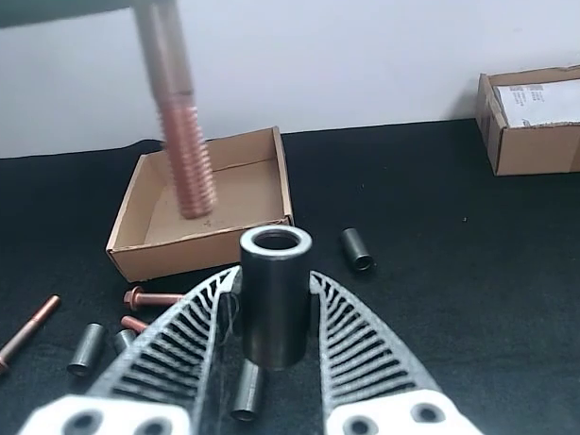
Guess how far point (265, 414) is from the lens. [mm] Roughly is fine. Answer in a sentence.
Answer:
The depth of point (265, 414) is 279 mm.
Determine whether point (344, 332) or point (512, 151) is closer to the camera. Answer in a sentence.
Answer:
Between point (344, 332) and point (512, 151), the lens is nearest to point (344, 332).
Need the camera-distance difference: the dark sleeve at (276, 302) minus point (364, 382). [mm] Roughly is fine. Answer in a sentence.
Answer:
The dark sleeve at (276, 302) is farther from the camera than point (364, 382) by 30 mm.
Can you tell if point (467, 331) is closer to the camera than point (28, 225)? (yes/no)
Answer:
yes
